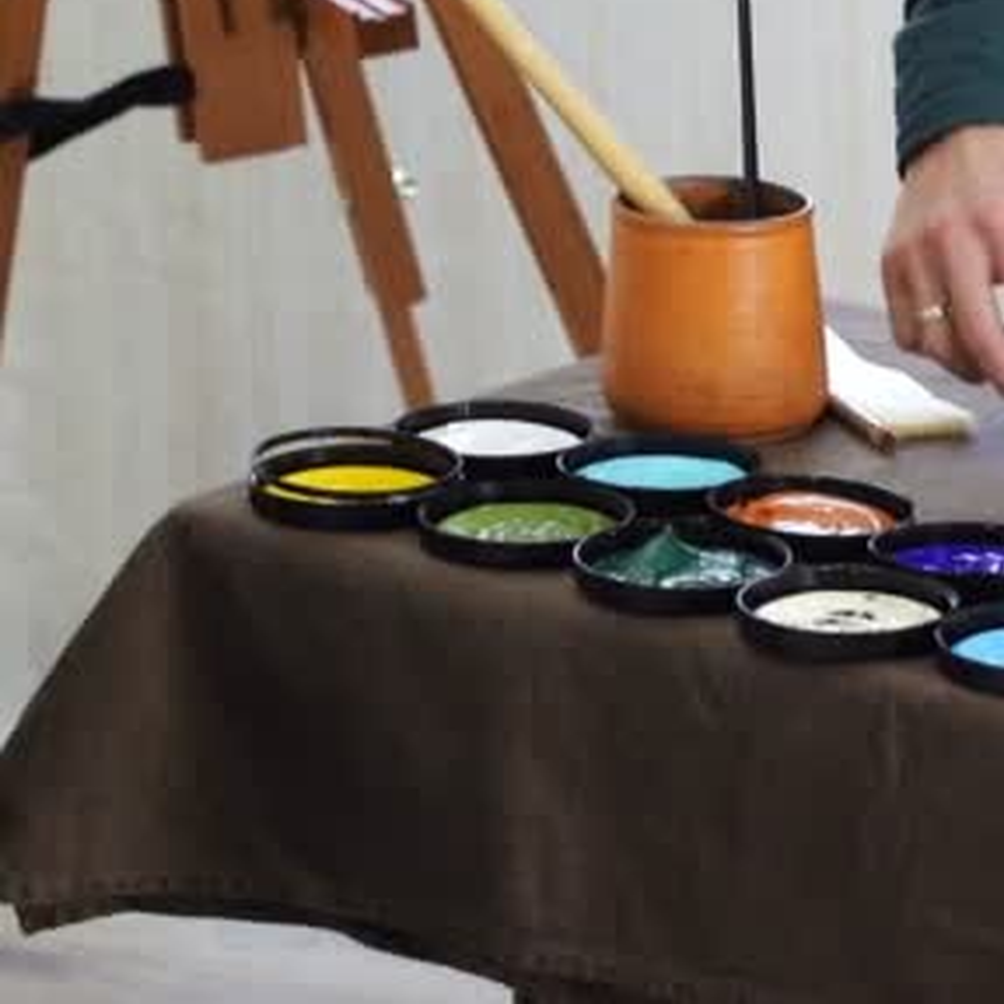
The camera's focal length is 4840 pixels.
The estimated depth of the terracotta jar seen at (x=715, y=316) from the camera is 6.7 ft.
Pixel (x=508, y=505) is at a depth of 6.5 ft.
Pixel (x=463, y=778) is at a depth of 6.2 ft.
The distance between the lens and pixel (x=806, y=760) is 5.9 ft.
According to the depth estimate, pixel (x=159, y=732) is 6.4 ft from the camera.
